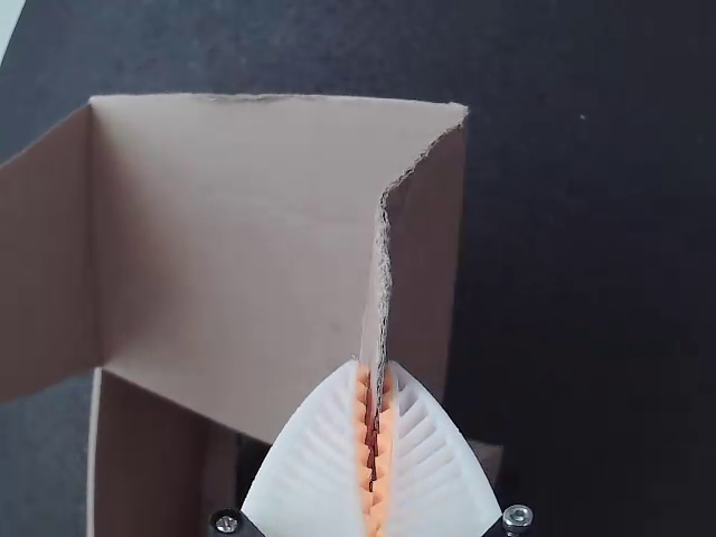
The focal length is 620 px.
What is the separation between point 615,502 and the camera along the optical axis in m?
0.243

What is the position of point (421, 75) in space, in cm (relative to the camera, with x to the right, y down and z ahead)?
(2.8, -10.7, 30.4)

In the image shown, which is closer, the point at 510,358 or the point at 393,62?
the point at 510,358

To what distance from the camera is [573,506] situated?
25.2 centimetres

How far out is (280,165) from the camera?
17.9 centimetres

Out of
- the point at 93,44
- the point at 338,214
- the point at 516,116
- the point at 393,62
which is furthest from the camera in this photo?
the point at 93,44

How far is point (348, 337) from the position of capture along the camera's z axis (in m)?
0.179

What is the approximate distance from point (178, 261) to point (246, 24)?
0.219 metres

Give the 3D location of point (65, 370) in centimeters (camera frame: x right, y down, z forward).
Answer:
(-12.7, 3.7, 22.8)

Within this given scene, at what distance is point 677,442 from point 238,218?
0.676ft

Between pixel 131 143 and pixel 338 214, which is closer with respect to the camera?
pixel 338 214

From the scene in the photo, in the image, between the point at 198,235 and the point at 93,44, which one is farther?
the point at 93,44

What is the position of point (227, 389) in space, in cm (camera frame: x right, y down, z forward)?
(-4.8, 3.8, 20.8)

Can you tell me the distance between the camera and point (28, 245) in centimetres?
20.2

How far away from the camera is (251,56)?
1.159ft

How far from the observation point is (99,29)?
1.417ft

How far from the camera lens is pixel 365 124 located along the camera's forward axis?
162 mm

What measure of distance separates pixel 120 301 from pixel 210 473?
0.145 metres

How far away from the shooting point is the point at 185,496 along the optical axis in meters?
0.321

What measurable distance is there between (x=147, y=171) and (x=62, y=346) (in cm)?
8.3

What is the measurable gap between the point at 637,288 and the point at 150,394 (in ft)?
0.779

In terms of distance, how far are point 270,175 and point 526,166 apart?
14.2cm

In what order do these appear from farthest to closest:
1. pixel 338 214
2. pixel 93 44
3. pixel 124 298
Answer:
pixel 93 44
pixel 124 298
pixel 338 214
